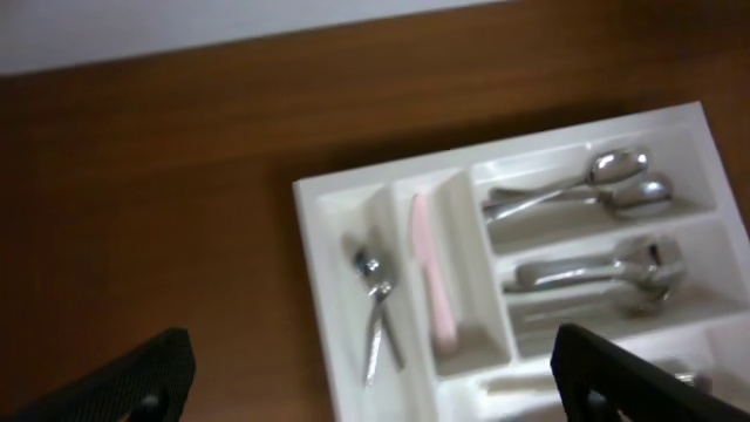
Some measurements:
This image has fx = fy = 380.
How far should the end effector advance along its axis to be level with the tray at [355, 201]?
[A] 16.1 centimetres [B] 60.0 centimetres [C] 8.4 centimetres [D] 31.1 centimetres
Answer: [D]
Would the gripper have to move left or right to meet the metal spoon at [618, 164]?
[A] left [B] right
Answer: [B]
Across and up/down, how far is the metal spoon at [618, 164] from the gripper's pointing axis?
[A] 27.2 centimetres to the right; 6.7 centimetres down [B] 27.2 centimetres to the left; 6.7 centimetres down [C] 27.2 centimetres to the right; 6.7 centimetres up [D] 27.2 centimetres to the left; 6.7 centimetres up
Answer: [A]
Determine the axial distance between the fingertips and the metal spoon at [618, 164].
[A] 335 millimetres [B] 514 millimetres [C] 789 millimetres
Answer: [A]
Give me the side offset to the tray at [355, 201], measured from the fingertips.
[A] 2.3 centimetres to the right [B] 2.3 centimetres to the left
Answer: [B]
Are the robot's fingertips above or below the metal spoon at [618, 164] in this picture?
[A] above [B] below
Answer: [B]
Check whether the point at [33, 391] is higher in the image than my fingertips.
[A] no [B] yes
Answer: [A]
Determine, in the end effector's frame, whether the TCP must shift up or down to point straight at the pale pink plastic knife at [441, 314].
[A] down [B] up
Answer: [A]
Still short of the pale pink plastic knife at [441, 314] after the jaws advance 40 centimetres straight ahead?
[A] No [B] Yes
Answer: [A]
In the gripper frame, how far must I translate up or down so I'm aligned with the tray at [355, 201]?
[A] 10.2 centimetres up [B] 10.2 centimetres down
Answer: [B]
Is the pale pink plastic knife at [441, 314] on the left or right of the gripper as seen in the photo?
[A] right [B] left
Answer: [A]
